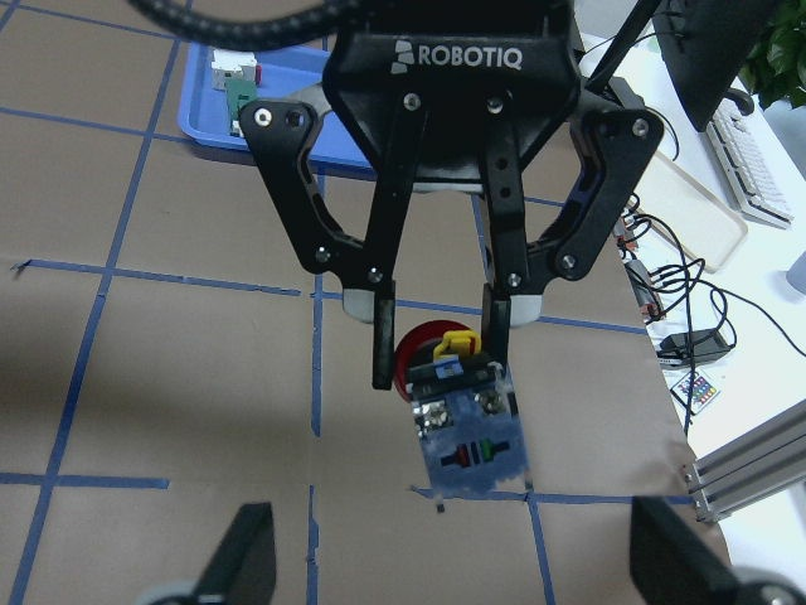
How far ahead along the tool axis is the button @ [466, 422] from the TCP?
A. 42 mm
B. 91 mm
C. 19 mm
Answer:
C
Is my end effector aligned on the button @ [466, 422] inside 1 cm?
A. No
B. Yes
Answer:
A
